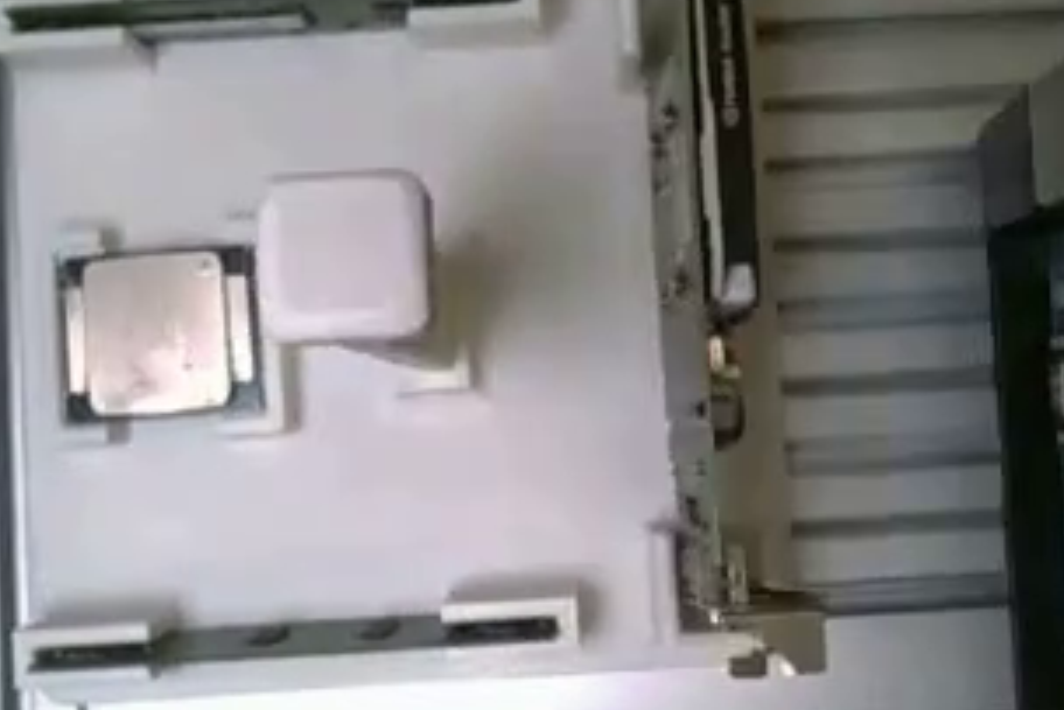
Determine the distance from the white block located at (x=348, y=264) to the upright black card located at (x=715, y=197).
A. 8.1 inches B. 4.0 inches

B

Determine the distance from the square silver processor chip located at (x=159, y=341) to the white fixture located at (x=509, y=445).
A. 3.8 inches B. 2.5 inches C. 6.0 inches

A

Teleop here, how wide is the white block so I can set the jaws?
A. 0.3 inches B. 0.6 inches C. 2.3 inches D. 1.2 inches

D

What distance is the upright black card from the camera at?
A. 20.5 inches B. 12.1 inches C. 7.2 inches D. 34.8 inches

B

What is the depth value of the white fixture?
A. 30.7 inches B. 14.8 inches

B

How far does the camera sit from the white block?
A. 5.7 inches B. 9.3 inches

B

